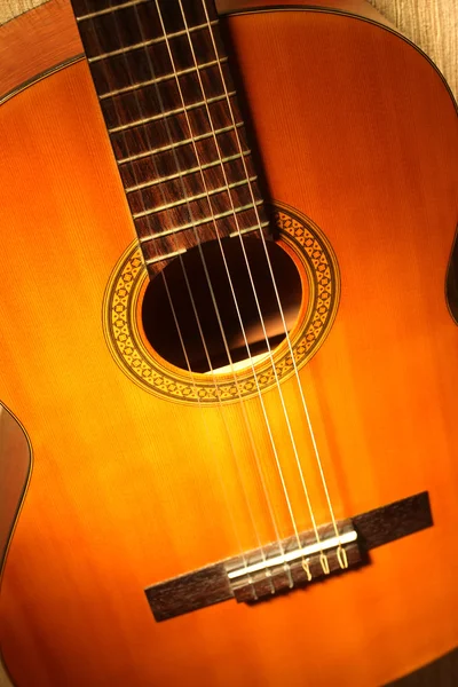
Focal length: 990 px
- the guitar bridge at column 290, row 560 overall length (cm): 16
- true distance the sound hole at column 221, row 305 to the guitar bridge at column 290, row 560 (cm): 15
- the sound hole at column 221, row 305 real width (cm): 9
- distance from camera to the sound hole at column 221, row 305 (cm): 58
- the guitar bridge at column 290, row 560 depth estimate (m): 0.54
